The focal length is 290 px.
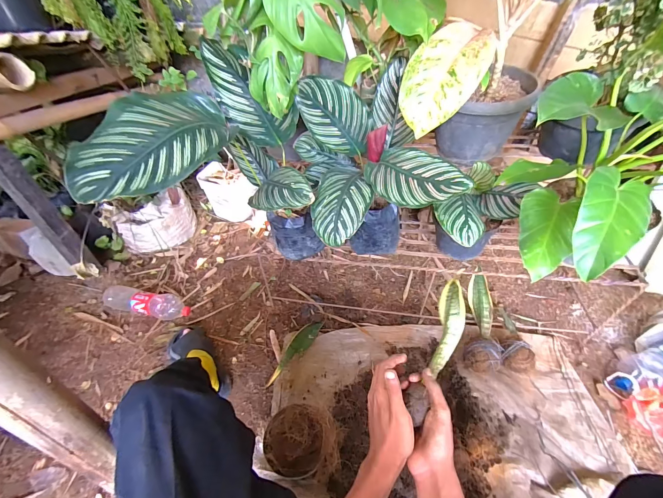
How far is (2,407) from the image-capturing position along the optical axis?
0.331m

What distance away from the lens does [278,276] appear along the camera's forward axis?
1.167 metres

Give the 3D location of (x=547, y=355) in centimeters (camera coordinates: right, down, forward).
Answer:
(65.5, 32.3, 89.3)

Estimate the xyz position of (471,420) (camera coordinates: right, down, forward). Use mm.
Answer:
(341, 416, 714)

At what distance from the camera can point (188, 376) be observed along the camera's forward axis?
477 millimetres

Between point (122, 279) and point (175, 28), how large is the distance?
3.275 ft

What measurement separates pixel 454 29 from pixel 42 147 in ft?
5.197

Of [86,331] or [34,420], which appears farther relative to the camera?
[86,331]

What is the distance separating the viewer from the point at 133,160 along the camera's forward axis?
1.500 feet

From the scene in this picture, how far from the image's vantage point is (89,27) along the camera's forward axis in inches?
33.66

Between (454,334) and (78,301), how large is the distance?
1335 mm

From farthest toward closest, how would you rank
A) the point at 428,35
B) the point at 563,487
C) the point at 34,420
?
the point at 563,487
the point at 428,35
the point at 34,420

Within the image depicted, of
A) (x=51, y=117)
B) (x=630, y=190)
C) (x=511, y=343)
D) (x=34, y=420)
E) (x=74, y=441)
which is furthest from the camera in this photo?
(x=51, y=117)

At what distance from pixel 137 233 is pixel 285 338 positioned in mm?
802

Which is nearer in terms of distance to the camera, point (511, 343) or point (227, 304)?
point (511, 343)

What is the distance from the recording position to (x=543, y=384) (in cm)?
83.2

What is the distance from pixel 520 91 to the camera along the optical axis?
73.8 centimetres

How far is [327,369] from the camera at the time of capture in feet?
2.894

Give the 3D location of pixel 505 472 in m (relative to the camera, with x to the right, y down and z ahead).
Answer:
(0.399, 0.511, 0.673)

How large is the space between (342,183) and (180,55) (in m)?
1.009

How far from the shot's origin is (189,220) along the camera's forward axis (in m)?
1.381

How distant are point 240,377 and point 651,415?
1.097 metres
